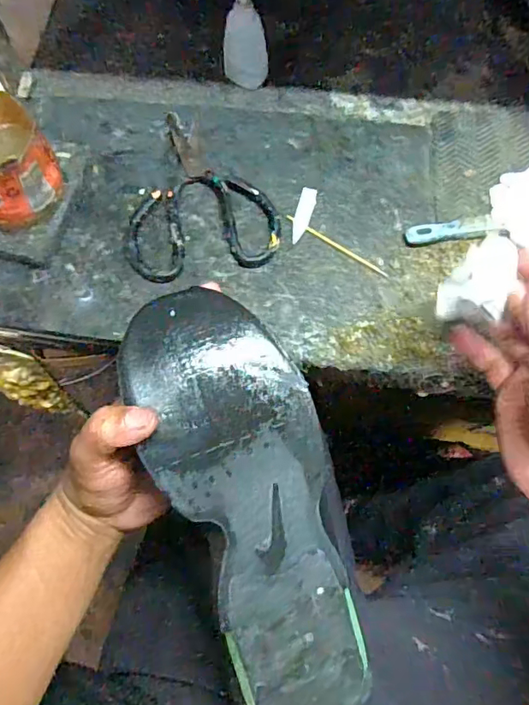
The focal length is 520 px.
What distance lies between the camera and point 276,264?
45.1 centimetres

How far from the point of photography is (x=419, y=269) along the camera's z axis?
453mm

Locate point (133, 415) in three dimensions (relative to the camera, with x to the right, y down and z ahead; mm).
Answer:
(-72, 34, 279)

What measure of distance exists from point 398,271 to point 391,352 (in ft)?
0.249

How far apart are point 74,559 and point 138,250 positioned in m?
0.254

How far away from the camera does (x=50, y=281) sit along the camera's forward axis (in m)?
0.438

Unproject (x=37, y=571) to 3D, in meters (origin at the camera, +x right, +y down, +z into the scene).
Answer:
(-0.144, 0.139, 0.321)

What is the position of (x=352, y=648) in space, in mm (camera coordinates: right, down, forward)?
(53, 180, 316)

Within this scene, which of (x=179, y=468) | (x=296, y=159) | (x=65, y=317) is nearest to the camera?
(x=179, y=468)

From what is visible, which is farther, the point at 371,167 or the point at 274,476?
the point at 371,167

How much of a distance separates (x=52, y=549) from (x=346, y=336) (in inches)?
10.50

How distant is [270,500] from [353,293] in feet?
0.689

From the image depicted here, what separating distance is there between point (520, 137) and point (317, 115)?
7.32 inches

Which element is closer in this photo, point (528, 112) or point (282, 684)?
point (282, 684)

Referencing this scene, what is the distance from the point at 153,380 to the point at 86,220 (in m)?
0.229

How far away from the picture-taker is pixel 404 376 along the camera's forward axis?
0.425 m

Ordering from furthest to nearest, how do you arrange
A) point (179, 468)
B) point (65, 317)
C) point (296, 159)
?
point (296, 159), point (65, 317), point (179, 468)

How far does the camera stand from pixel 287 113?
0.498 metres

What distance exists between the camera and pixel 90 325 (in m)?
0.431

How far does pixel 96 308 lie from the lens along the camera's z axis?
0.433m

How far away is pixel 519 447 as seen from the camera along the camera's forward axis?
32.3 cm

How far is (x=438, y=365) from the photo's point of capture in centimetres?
42.6

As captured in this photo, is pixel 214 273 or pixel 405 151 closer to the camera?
pixel 214 273
